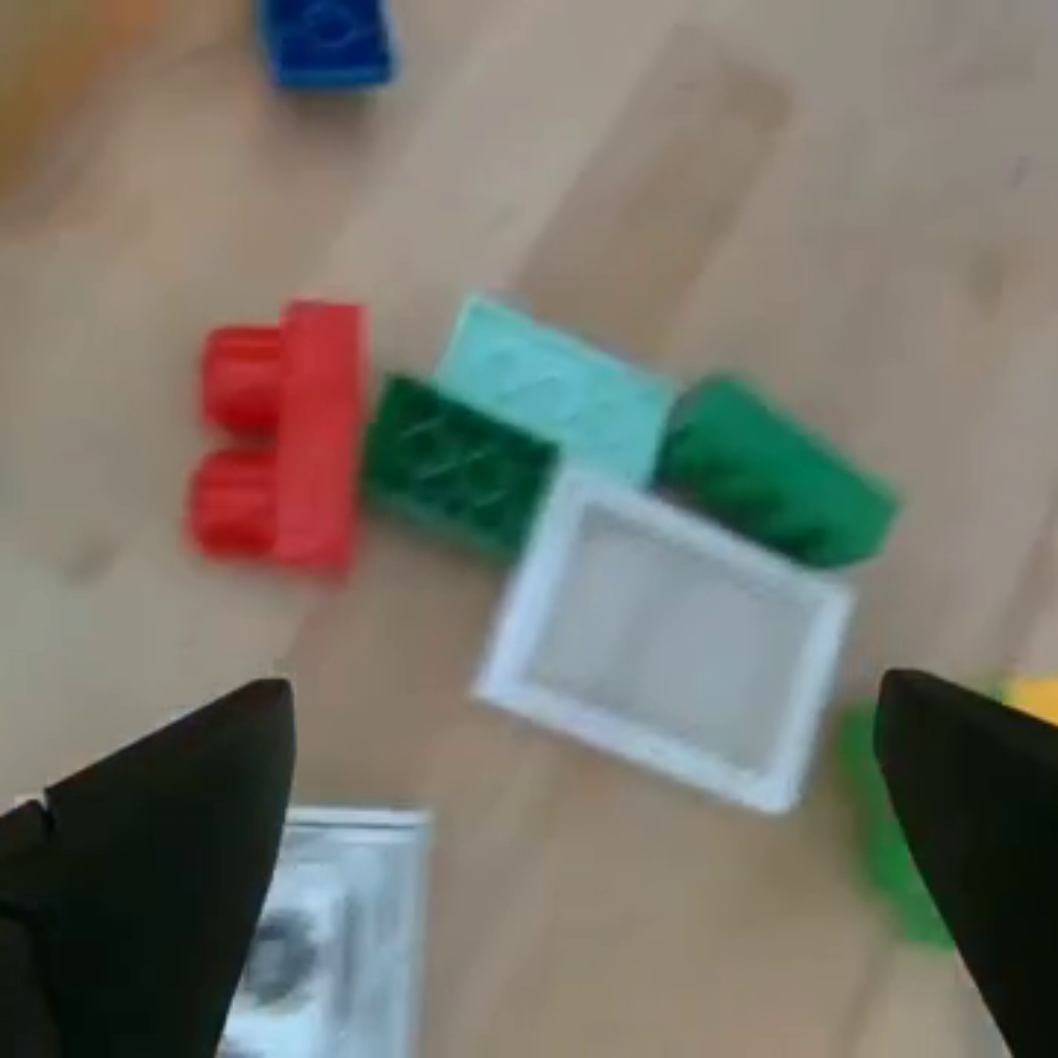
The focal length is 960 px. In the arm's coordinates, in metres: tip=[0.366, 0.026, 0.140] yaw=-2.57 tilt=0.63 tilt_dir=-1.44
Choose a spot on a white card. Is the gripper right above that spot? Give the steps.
White card: at (665, 639)
Going straight down, the gripper lands at: (368, 727)
Offset right in the picture ≈ 0.074 m
Offset up in the picture ≈ 0.023 m
Picture right, in the arm's axes = (cos(yaw), sin(yaw)) = (cos(-2.57), sin(-2.57)) = (-0.841, -0.541)
Picture up, in the arm's axes = (-sin(yaw), cos(yaw)) = (0.541, -0.841)
Move = offset right × picture right + offset up × picture up = 0.074 × (-0.841, -0.541) + 0.023 × (0.541, -0.841) = (-0.050, -0.059) m
New position = tip + move = (0.366, 0.026) + (-0.050, -0.059) = (0.316, -0.033) m
Length of the move = √((-0.050)² + (-0.059)²) = 0.077 m
Lined up (within 0.02 m)? 0.077 ≥ 0.02, so no
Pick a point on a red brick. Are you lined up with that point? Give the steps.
Red brick: at (280, 436)
Going straight down, the gripper lands at: (368, 727)
Offset right in the picture ≈ -0.027 m
Offset up in the picture ≈ 0.065 m
Picture right, in the arm's axes = (cos(yaw), sin(yaw)) = (cos(-2.57), sin(-2.57)) = (-0.841, -0.541)
Picture up, in the arm's axes = (-sin(yaw), cos(yaw)) = (0.541, -0.841)
Move = offset right × picture right + offset up × picture up = -0.027 × (-0.841, -0.541) + 0.065 × (0.541, -0.841) = (0.058, -0.040) m
New position = tip + move = (0.366, 0.026) + (0.058, -0.040) = (0.424, -0.014) m
Length of the move = √(0.058² + (-0.040)²) = 0.070 m
Lined up (within 0.02 m)? 0.070 ≥ 0.02, so no
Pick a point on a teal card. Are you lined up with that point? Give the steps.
Teal card: at (553, 383)
Going straight down, the gripper lands at: (368, 727)
Offset right in the picture ≈ 0.046 m
Offset up in the picture ≈ 0.092 m
Picture right, in the arm's axes = (cos(yaw), sin(yaw)) = (cos(-2.57), sin(-2.57)) = (-0.841, -0.541)
Picture up, in the arm's axes = (-sin(yaw), cos(yaw)) = (0.541, -0.841)
Move = offset right × picture right + offset up × picture up = 0.046 × (-0.841, -0.541) + 0.092 × (0.541, -0.841) = (0.011, -0.102) m
New position = tip + move = (0.366, 0.026) + (0.011, -0.102) = (0.377, -0.076) m
Length of the move = √(0.011² + (-0.102)²) = 0.103 m
Lined up (within 0.02 m)? 0.103 ≥ 0.02, so no
